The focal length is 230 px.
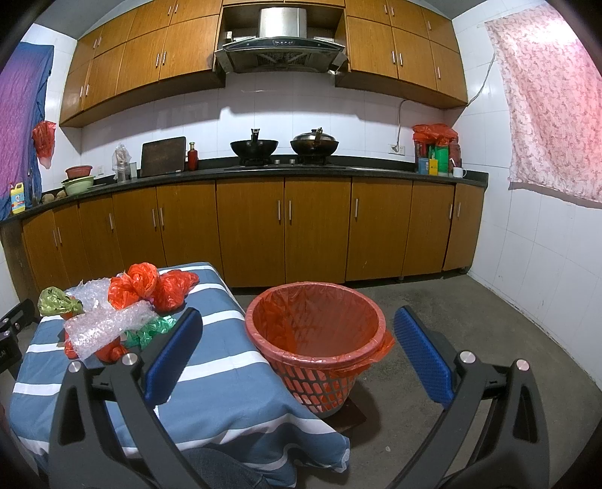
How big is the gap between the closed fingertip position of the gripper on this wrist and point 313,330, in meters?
0.486

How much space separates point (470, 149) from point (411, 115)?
0.597 metres

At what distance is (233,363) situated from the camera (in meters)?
0.308

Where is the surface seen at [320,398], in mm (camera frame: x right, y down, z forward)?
(41, 298, 377)

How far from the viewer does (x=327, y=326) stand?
565mm

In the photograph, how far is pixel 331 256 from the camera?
136.7 cm

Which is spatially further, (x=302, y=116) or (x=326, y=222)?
(x=302, y=116)

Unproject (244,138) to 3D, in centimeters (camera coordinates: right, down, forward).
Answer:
(-42.1, -81.0, 158.6)

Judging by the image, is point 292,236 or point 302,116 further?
point 302,116

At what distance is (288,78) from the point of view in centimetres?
146.6

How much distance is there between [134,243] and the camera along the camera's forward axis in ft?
3.921

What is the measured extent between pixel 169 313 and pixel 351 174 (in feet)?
3.634

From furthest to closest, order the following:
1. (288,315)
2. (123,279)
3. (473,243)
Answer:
(473,243) → (288,315) → (123,279)

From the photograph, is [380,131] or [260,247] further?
[380,131]

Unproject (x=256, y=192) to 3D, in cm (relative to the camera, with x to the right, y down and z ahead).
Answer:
(-23.0, -28.5, 119.8)

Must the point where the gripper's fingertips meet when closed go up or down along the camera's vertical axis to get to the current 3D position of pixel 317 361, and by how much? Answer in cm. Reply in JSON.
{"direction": "down", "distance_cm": 13.7}

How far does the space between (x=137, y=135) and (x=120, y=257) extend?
1064 millimetres

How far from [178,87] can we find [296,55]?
2.903 feet

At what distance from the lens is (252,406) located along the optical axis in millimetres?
239

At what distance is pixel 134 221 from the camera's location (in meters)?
1.152

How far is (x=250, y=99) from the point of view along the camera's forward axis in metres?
1.497

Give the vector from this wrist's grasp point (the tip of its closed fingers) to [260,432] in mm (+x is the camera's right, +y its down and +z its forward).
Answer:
(-52, 203, 92)

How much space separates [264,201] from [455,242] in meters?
1.357

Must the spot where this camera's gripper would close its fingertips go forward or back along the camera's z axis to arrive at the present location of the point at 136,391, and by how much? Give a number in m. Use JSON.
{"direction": "back", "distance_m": 0.082}

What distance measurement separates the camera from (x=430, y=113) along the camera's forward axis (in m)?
1.630

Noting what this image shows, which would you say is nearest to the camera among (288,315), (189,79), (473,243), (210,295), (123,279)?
(123,279)

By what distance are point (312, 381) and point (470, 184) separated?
1.670 metres
